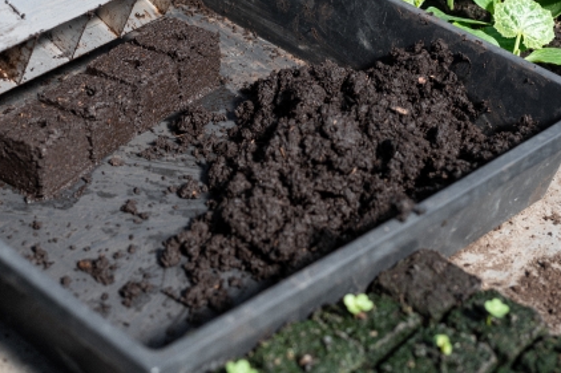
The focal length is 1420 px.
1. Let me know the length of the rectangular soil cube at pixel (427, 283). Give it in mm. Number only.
55
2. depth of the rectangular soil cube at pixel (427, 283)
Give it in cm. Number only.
74.2
